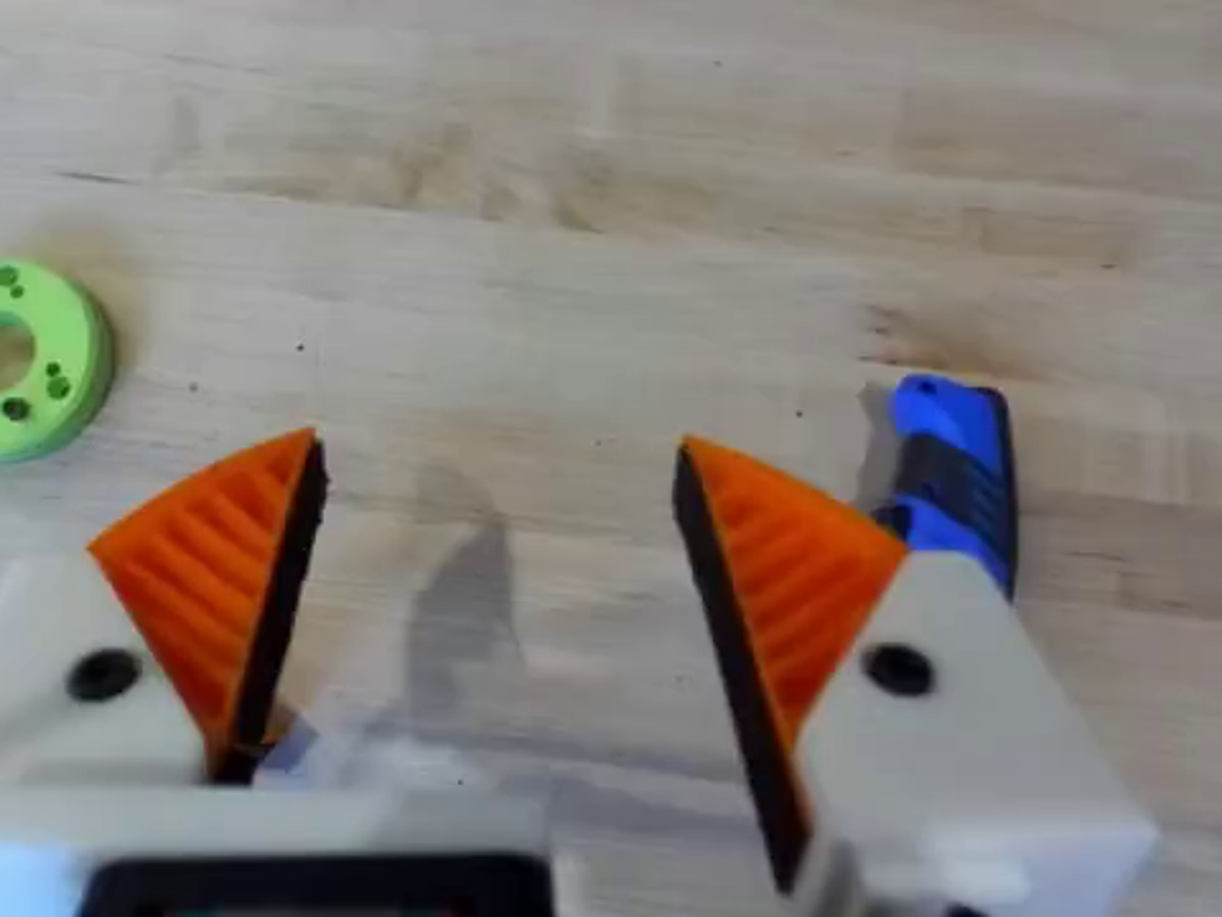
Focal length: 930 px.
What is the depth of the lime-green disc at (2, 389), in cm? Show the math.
True span: about 8.9 cm
Endpoints: (2, 263), (2, 459)
Span in pixels = 459 - 263 = 196 px
Depth = focal length * true span / span in pixels = 930 * 8.9 / 196 = 42.2 cm
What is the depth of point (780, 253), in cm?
43.3
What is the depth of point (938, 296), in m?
0.428
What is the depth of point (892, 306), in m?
0.427
